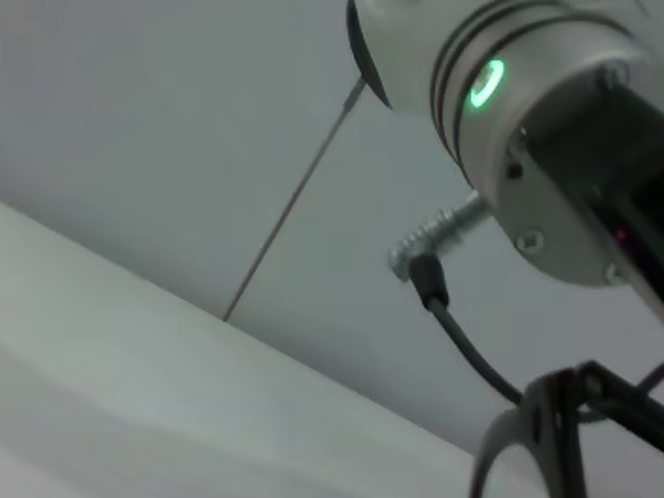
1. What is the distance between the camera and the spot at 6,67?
27.5 inches
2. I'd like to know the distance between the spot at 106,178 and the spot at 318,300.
6.2 inches
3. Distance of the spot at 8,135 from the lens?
28.0 inches
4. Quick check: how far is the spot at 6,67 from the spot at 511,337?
14.4 inches
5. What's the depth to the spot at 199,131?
28.0 inches
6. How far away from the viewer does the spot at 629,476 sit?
31.1 inches
